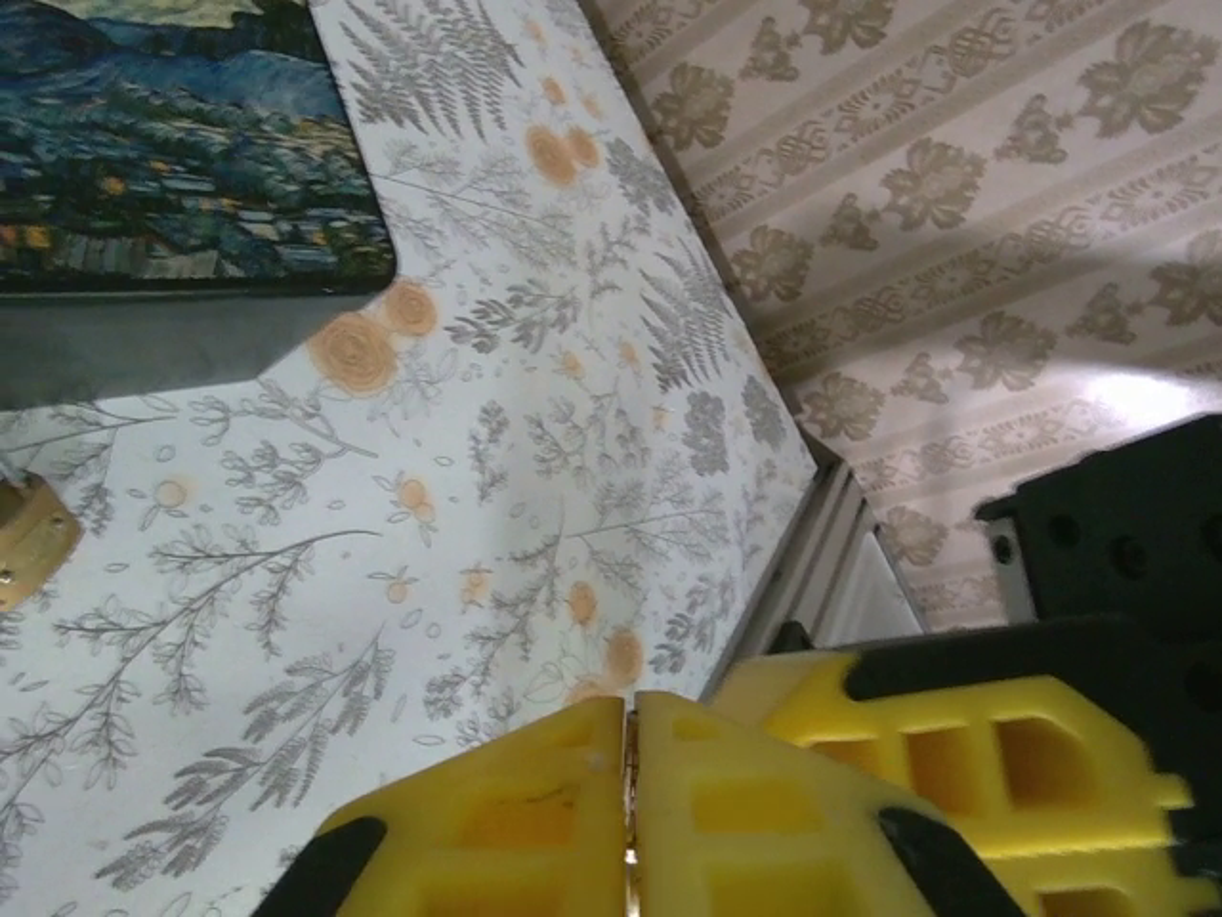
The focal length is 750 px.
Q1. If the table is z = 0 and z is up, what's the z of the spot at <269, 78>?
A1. 86 mm.

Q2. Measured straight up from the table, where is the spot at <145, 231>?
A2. 86 mm.

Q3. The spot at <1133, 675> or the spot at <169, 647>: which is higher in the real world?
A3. The spot at <1133, 675>.

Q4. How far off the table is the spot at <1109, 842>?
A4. 238 mm.

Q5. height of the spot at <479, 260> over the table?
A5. 0 mm.

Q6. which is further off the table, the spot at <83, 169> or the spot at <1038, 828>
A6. The spot at <1038, 828>.

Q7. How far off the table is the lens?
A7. 260 mm.

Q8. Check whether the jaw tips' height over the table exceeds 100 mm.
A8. Yes.

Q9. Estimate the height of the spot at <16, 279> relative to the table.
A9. 86 mm.

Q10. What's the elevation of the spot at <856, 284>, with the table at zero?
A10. 77 mm.

